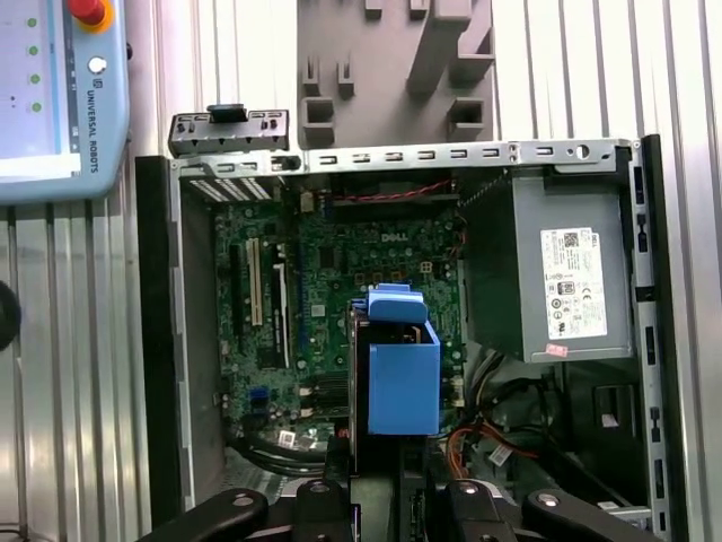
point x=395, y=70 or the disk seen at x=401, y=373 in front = disk seen at x=401, y=373
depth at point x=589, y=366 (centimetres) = 41
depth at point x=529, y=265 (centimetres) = 31
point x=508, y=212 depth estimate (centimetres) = 33
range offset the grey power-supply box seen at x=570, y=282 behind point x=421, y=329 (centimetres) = 19
